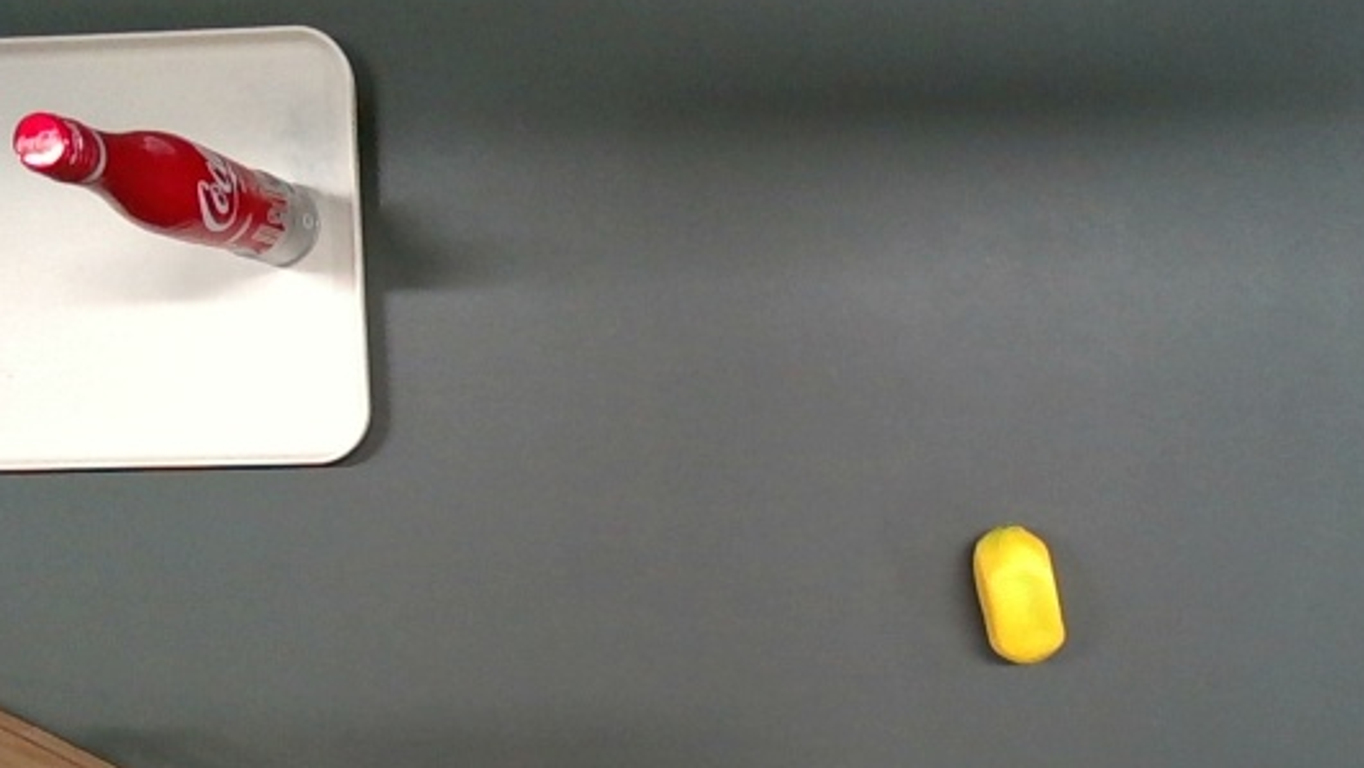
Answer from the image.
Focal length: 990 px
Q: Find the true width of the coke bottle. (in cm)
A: Approx. 4.9 cm
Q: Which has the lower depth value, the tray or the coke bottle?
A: The coke bottle
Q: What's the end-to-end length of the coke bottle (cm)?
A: Approx. 17.4 cm
